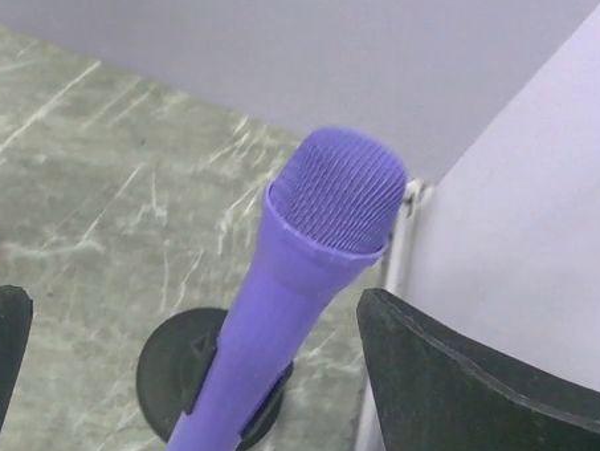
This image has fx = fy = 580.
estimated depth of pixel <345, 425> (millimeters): 463
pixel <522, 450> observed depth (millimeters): 76
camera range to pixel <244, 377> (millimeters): 248
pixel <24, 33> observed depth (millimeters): 560
